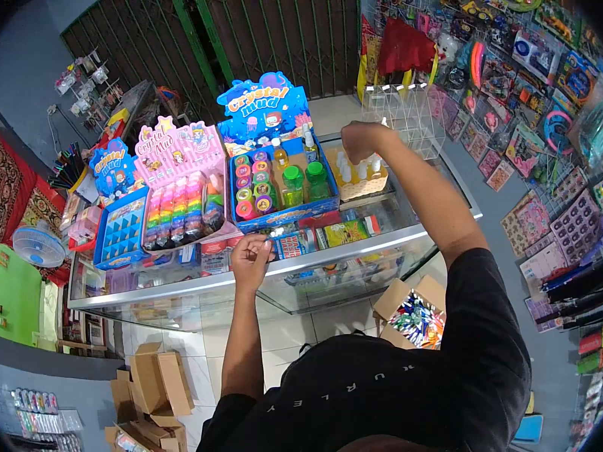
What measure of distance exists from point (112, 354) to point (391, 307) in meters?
2.327

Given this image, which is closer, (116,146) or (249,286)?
(249,286)

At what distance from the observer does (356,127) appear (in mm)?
416

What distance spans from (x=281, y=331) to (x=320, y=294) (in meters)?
0.371

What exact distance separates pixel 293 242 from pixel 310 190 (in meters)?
0.227

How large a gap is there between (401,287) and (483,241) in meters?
0.667

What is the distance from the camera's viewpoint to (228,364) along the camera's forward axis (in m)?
0.385

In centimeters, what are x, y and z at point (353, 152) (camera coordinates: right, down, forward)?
(10.6, -15.1, 45.1)

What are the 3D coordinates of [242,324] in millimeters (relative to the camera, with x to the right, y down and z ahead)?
(-122, 202, 438)

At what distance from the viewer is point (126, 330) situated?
148.2 centimetres

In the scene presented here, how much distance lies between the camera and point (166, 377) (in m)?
1.064

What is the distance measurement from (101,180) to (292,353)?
1.356 m

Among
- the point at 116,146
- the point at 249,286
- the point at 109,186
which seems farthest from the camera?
the point at 109,186

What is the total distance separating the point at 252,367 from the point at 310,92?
103.99 inches

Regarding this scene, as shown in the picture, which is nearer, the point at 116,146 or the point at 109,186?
the point at 116,146

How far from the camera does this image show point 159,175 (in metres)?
0.594

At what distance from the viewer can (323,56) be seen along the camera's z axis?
6.258 feet

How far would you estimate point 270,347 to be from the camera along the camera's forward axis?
51.92 inches

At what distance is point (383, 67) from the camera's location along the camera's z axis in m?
1.618

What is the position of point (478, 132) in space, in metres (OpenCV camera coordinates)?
(1.088, -0.578, 1.033)

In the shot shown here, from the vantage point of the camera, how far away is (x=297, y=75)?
205.2 centimetres

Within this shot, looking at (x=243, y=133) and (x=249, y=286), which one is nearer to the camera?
(x=249, y=286)

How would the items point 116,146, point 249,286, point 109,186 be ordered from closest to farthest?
point 249,286
point 116,146
point 109,186
